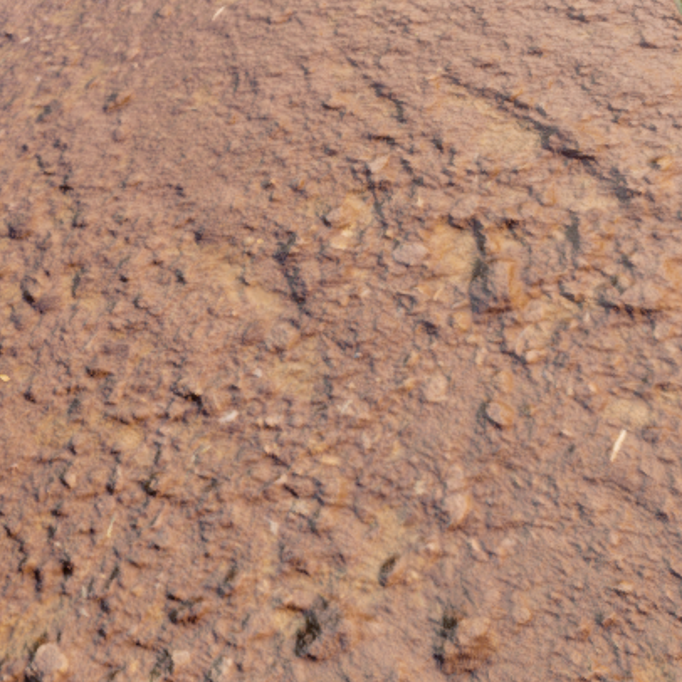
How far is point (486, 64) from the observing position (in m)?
4.57

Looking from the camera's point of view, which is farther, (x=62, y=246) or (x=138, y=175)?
(x=138, y=175)

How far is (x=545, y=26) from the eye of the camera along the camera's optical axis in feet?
15.4

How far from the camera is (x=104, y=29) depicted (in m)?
5.49

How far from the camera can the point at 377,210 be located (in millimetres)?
3950

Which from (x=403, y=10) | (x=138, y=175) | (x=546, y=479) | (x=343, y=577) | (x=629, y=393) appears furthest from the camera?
(x=403, y=10)

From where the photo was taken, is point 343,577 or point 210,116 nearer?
point 343,577

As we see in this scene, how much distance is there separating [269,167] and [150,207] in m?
0.98

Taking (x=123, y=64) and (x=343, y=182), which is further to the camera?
(x=123, y=64)

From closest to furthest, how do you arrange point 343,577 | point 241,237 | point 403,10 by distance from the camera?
point 343,577 < point 241,237 < point 403,10

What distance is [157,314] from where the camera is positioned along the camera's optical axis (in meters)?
3.65

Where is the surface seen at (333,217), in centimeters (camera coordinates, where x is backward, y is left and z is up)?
(-395, 9, 85)

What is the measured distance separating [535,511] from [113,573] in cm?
230

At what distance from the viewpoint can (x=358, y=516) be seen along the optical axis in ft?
9.38

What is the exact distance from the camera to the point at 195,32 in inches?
207

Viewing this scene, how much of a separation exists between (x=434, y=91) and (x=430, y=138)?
0.48 metres

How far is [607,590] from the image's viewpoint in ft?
8.66

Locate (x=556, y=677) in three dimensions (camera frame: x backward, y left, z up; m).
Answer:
(-2.47, -0.98, -1.56)

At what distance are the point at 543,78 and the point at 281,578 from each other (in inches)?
156

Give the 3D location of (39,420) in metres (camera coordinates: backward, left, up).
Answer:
(-3.29, 2.01, -0.53)

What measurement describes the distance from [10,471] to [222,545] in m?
1.52

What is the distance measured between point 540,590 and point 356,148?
3210 millimetres

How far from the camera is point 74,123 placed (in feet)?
15.8
